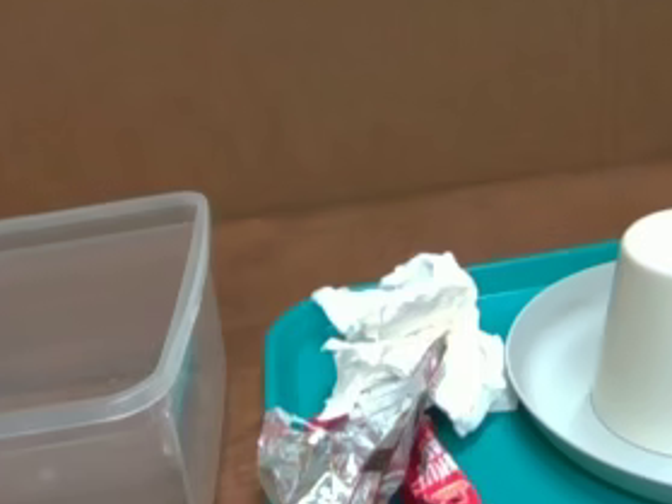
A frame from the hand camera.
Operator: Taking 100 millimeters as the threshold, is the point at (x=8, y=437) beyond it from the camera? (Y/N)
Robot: Y
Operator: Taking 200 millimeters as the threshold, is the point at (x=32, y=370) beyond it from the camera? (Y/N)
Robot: Y
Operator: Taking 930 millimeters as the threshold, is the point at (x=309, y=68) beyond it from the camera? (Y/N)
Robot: N
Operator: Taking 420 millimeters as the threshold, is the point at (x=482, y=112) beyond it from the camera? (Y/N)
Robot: Y
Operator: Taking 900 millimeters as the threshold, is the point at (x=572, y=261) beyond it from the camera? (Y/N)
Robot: N
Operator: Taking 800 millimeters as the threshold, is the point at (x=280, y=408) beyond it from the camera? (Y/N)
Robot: N
